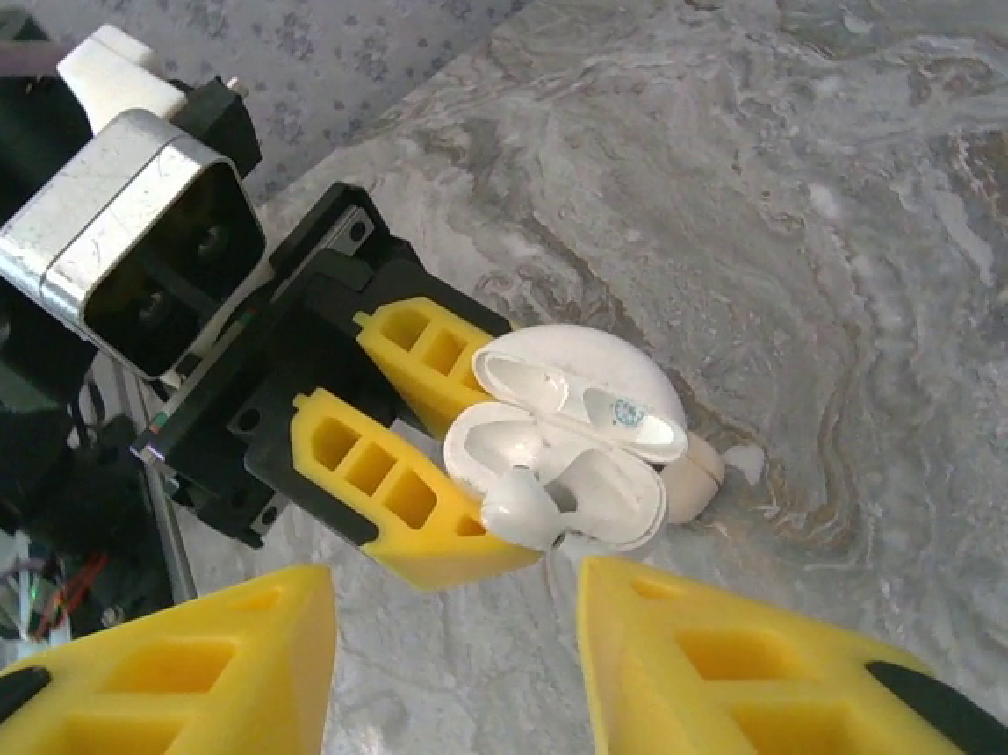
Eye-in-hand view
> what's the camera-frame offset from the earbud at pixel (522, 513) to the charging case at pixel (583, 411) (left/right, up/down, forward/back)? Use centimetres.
right 1.4 centimeters, up 1.8 centimeters, forward 1.0 centimeters
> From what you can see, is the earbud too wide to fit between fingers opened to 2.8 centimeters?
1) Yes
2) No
2
